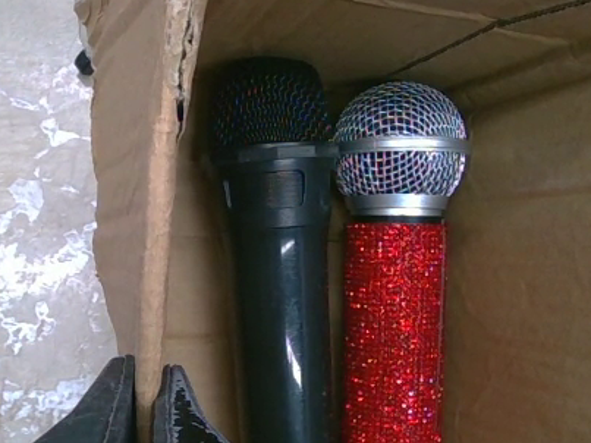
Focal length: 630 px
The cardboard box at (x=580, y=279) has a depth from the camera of 8 in.
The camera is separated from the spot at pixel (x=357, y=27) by 8 in.
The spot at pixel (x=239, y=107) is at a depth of 9 in.
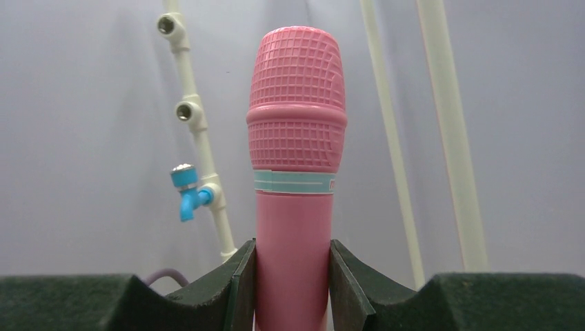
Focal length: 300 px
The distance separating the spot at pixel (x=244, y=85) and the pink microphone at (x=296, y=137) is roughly 25 in.
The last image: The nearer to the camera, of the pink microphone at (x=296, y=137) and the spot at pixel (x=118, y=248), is the pink microphone at (x=296, y=137).
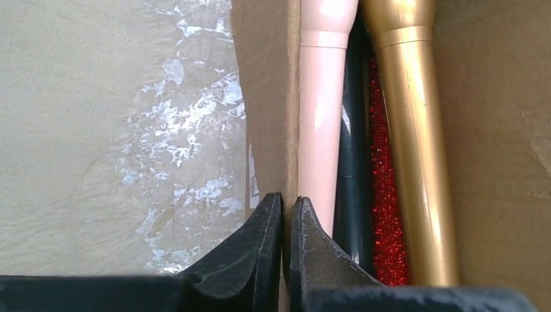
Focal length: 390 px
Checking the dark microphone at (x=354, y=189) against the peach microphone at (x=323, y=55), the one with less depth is the peach microphone.
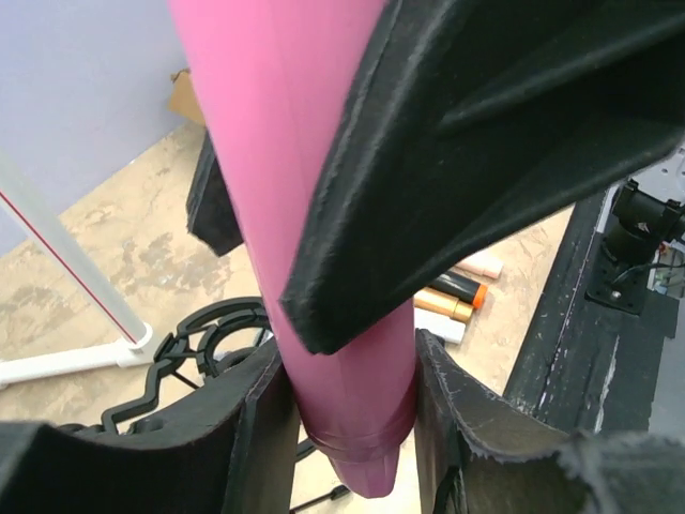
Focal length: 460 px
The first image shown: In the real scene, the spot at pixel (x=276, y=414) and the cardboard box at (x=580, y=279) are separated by 4 in, point to point.
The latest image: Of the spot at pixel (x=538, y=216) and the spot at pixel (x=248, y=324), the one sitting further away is the spot at pixel (x=248, y=324).
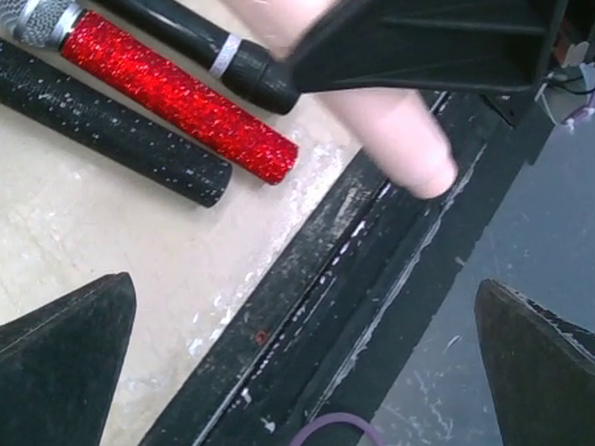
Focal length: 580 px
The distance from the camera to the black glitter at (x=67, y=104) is 15 in.
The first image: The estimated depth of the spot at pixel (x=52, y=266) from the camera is 11 in.
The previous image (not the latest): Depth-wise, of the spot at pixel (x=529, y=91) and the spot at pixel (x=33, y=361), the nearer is the spot at pixel (x=529, y=91).
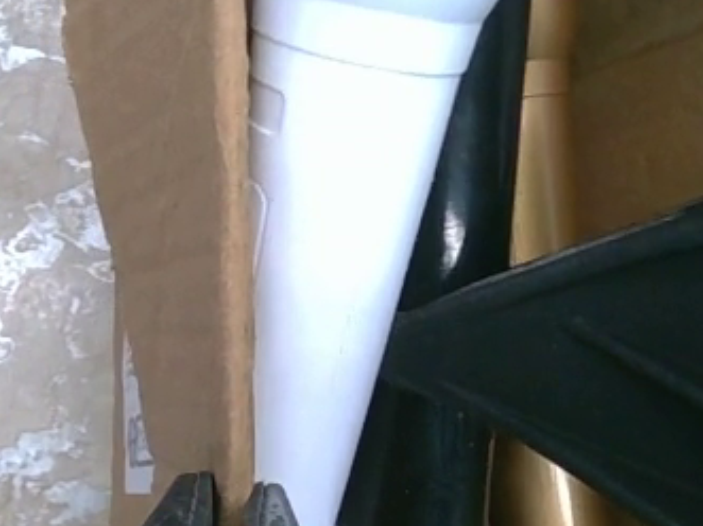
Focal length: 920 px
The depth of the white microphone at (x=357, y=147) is 6 in.
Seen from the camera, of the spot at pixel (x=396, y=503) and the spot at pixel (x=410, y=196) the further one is the spot at pixel (x=396, y=503).
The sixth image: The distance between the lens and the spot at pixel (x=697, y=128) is 9 in.
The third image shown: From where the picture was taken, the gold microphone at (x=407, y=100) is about 9 in away.
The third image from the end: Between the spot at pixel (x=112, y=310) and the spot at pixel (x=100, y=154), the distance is 16 in.
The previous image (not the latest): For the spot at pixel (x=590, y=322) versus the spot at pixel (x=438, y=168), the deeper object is the spot at pixel (x=590, y=322).
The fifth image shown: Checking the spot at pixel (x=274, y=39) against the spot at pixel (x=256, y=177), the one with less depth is the spot at pixel (x=274, y=39).
